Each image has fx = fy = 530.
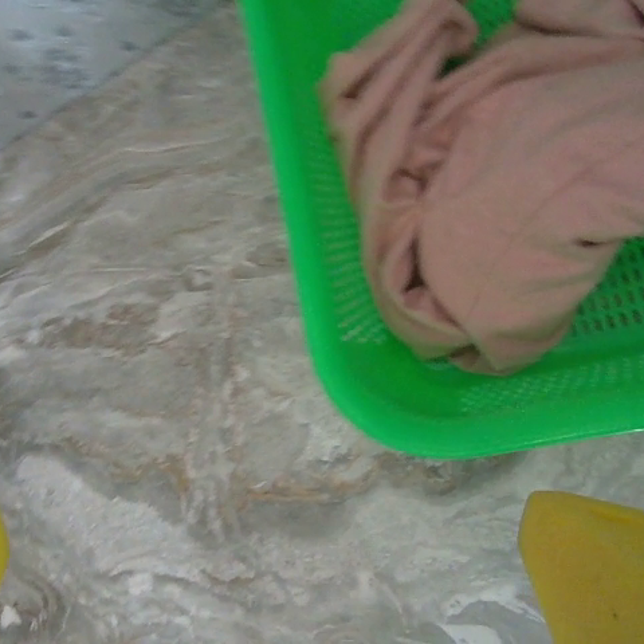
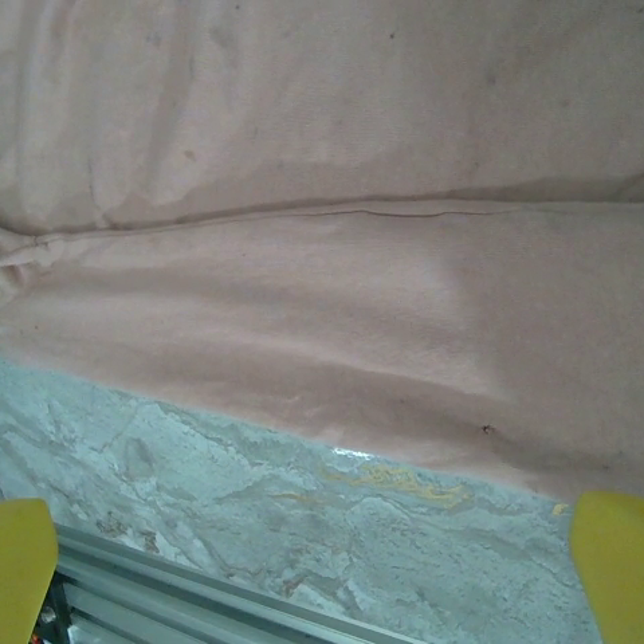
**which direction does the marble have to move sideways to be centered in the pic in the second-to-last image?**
right

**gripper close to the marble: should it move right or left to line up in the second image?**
right

